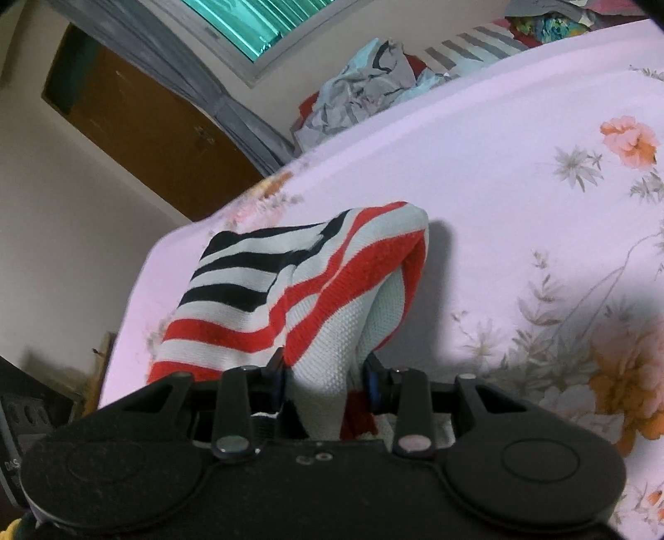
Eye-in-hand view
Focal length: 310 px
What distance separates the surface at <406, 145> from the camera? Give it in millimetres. 292 mm from the camera.
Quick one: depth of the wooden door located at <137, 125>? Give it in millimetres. Roughly 1634 mm from the viewpoint.
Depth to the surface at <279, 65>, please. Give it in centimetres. 138.5 cm, roughly.
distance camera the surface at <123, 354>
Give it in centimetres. The depth is 48.9 cm.
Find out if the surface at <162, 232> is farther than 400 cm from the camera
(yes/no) No
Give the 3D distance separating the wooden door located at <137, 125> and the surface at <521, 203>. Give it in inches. They're about 91.0 in apart.
